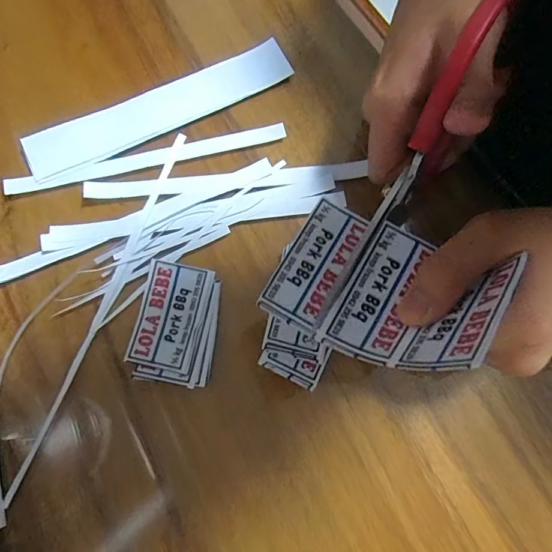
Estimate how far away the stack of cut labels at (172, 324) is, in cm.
27.5
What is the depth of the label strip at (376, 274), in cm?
19.4
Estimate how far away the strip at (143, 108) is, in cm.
31.9
